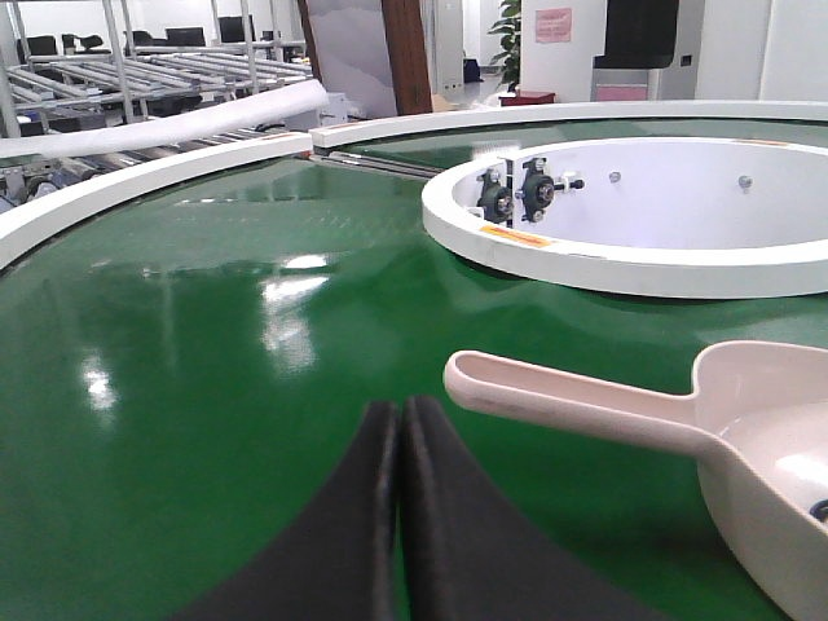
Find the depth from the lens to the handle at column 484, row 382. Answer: 27.9 centimetres from the camera.
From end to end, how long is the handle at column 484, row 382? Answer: It comes to about 12.1 centimetres.
